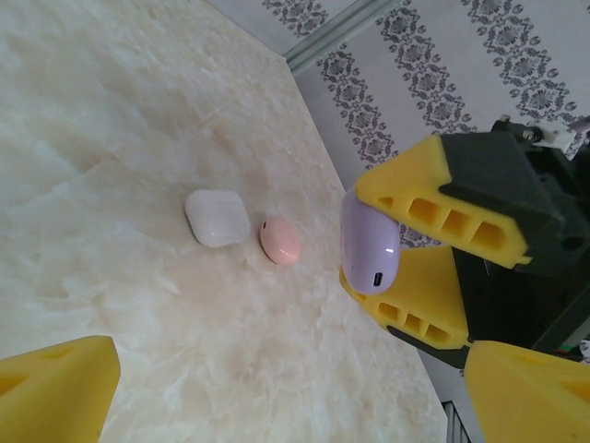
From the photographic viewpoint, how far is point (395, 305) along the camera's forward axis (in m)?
0.166

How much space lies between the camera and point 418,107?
65.8 cm

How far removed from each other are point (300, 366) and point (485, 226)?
228 mm

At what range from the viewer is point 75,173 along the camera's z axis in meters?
0.204

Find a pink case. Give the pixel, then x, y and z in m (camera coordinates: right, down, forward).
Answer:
(279,239), at (-0.008, 0.014, 0.336)

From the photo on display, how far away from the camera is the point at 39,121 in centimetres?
19.9

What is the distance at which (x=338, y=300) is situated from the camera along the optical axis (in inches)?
17.13

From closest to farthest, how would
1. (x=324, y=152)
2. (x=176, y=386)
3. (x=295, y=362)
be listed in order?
(x=176, y=386) < (x=295, y=362) < (x=324, y=152)

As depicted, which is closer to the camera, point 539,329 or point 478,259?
point 539,329

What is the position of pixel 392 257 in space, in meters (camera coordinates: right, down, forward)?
(0.041, 0.013, 0.145)

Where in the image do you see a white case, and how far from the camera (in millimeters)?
(218,219), 268 millimeters

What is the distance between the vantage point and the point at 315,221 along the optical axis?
1.571 feet

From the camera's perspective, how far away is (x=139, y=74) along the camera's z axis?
0.959 feet

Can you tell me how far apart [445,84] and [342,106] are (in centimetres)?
19.0

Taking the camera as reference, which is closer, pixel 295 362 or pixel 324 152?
pixel 295 362

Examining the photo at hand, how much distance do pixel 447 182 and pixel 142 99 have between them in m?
0.246

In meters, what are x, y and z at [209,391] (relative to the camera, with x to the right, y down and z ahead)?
(-0.048, 0.102, 0.220)

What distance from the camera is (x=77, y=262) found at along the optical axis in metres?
0.185

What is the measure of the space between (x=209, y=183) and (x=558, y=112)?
0.575m
